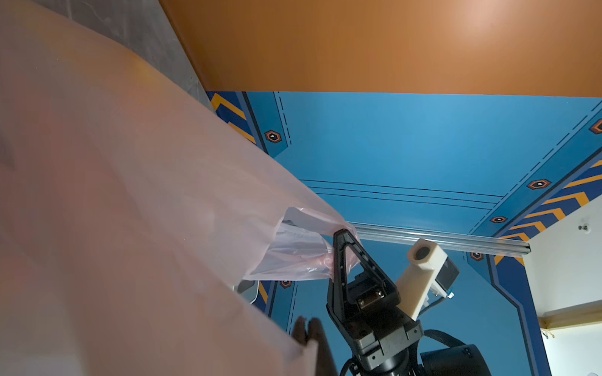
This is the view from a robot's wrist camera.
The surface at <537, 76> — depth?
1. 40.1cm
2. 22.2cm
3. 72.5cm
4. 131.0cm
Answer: 1
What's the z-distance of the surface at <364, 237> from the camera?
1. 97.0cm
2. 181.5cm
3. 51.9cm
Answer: 1
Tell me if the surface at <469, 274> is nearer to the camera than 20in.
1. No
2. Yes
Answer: 1
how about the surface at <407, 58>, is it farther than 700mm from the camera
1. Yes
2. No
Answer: 2
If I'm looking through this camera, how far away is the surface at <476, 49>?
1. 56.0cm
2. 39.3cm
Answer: 2
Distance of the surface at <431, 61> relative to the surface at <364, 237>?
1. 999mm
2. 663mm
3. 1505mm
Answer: 2
